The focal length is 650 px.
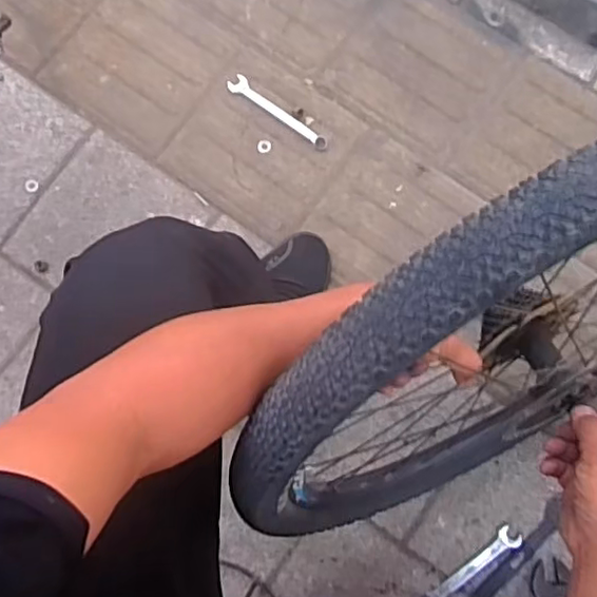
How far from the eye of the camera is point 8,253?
101.7cm

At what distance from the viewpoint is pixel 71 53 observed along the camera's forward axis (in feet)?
3.45

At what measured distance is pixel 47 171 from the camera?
103.4 centimetres

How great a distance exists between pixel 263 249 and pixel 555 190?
26.29 inches

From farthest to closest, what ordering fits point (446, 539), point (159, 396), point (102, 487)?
point (446, 539)
point (159, 396)
point (102, 487)

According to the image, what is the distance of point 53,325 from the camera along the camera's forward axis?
1.686 ft

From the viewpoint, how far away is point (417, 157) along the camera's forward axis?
101.6cm

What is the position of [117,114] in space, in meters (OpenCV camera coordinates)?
(-0.289, -0.296, 1.041)

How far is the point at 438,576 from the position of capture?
93.8cm

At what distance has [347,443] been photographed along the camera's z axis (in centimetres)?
65.4

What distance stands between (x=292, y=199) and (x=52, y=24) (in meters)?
0.50

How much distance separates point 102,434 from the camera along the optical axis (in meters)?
0.39

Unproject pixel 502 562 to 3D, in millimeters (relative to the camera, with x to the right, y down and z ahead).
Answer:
(285, 366, 932)

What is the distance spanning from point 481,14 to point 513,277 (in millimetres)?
826

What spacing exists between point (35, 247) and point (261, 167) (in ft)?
1.20

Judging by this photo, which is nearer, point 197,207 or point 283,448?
point 283,448

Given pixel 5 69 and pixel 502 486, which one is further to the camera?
pixel 5 69

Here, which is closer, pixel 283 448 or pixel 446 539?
pixel 283 448

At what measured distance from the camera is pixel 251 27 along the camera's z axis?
1051mm

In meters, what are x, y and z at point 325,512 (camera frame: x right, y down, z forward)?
(0.030, 0.228, 0.724)

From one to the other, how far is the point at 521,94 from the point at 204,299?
72.5 centimetres

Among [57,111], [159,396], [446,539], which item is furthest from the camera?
[57,111]

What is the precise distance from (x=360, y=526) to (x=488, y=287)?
665mm
